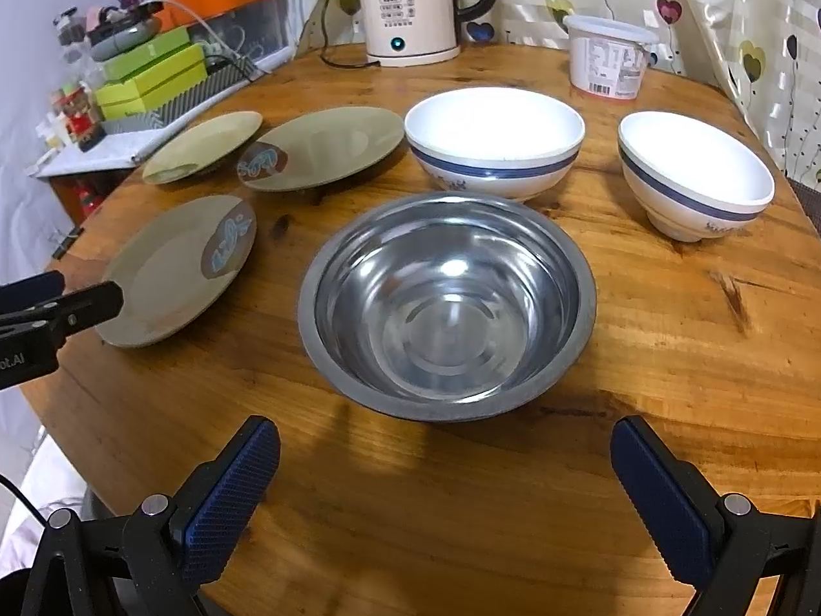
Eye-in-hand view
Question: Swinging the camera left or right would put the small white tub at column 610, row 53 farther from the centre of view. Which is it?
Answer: Left.

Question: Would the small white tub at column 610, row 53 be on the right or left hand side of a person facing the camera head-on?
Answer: Left.

